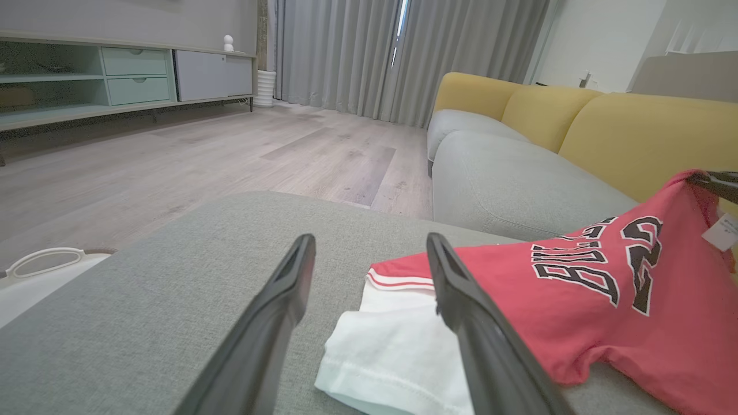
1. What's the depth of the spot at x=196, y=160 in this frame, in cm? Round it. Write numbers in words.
one hundred forty-five centimetres
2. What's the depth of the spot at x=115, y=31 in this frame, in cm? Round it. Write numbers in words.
one hundred sixty-five centimetres
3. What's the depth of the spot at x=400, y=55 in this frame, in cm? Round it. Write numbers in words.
three hundred twenty-three centimetres
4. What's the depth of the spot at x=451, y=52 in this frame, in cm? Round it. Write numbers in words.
three hundred fourteen centimetres
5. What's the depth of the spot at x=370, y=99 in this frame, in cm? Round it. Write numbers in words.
three hundred forty-nine centimetres
